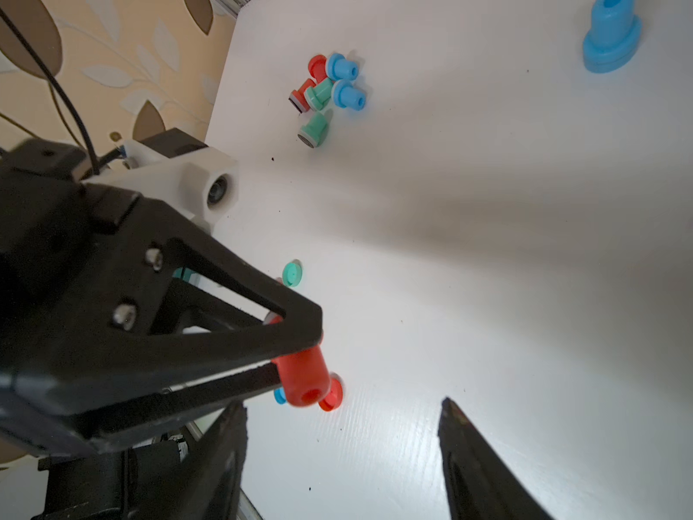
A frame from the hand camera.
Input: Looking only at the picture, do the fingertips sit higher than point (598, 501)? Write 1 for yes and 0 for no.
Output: 1
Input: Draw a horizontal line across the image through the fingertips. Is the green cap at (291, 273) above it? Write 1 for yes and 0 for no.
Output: 1
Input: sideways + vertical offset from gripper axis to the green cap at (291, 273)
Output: left: 5.9 centimetres; down: 7.6 centimetres
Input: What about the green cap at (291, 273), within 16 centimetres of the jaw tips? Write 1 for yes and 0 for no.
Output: 0
